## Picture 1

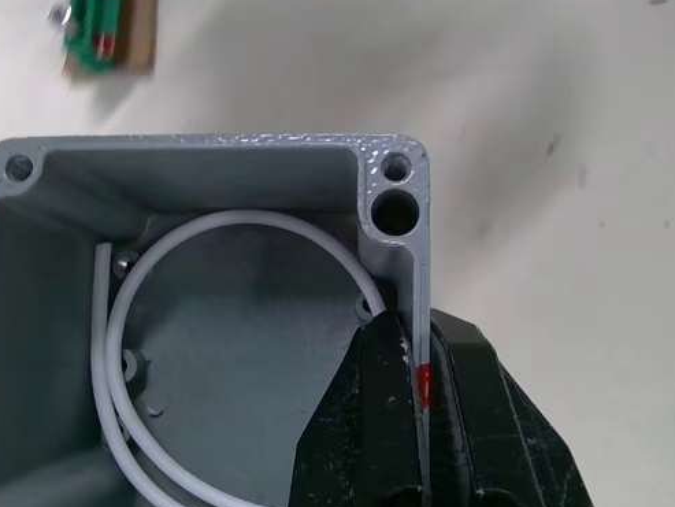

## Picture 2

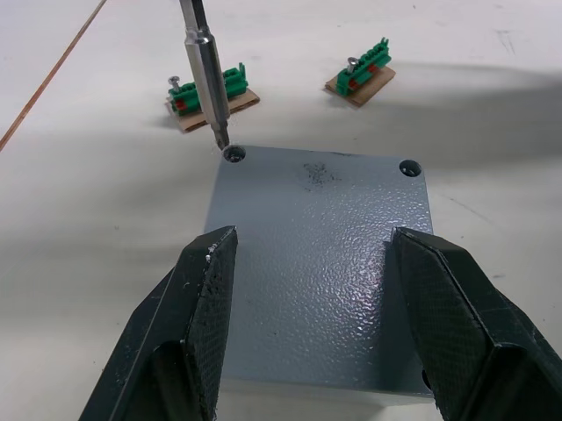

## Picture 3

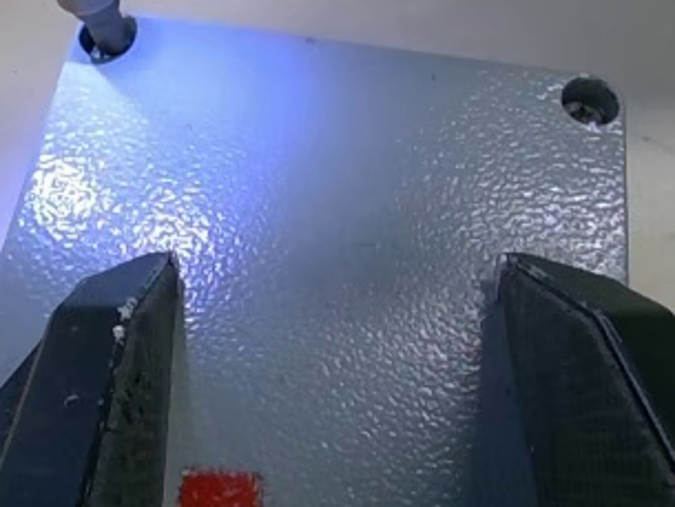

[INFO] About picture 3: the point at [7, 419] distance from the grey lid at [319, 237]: 4.9 centimetres
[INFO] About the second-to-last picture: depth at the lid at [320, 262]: 9.9 centimetres
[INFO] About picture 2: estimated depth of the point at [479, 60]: 24.4 centimetres
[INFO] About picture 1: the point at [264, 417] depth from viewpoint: 10.9 centimetres
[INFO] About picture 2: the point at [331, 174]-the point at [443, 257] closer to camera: the point at [443, 257]
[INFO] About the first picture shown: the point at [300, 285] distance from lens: 11.2 centimetres
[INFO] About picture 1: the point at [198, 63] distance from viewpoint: 16.0 centimetres
